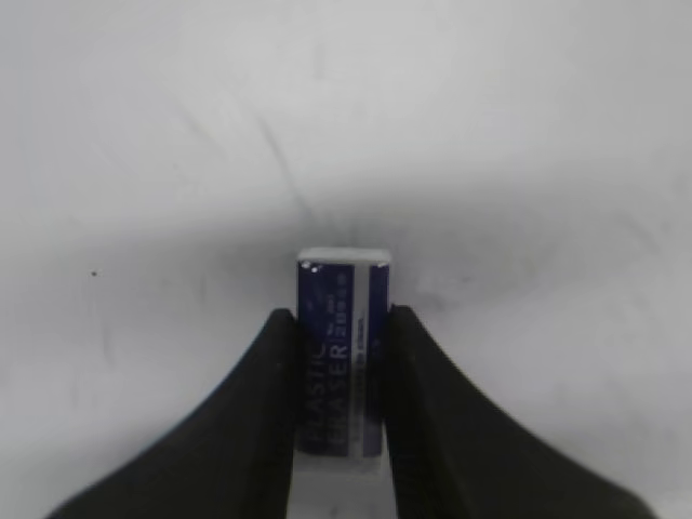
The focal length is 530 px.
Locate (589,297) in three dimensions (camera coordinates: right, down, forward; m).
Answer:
(0.060, 0.015, 0.133)

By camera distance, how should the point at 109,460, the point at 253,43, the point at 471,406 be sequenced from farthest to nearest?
the point at 109,460, the point at 253,43, the point at 471,406

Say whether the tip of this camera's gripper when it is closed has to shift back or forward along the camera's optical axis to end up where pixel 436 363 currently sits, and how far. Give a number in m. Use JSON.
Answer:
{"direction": "back", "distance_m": 0.028}

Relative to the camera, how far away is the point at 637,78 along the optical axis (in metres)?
0.121

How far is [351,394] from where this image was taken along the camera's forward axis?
0.368ft

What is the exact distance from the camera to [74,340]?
14.1cm

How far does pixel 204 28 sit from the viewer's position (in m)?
0.123

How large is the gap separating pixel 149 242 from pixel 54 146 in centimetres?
3.2

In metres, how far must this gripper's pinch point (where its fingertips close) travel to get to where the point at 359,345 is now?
0.011

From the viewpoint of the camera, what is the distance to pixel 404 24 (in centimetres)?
12.1

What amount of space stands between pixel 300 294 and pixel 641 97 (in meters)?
0.089

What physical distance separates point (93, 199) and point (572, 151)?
11.7cm

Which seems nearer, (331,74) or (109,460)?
(331,74)

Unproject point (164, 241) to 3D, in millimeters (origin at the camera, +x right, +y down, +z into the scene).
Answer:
(-46, 1, 134)

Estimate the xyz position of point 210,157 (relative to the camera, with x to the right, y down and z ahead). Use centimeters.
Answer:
(-3.3, -2.0, 12.9)

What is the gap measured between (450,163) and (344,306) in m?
0.044

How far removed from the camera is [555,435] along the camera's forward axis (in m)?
0.141

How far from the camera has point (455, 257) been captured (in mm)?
132

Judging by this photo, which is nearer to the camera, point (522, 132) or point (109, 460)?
point (522, 132)

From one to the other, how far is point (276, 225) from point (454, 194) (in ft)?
0.146

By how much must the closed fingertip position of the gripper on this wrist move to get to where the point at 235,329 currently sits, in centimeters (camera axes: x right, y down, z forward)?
(-2.8, -0.2, 1.7)

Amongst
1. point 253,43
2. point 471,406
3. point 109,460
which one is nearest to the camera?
point 471,406

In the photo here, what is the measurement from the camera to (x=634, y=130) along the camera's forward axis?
0.124 metres

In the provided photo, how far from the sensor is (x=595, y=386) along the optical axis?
0.451 ft

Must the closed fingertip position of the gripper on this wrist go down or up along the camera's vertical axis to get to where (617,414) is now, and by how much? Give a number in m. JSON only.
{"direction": "down", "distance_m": 0.020}

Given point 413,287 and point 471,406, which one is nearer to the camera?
point 471,406

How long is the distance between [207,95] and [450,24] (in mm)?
59
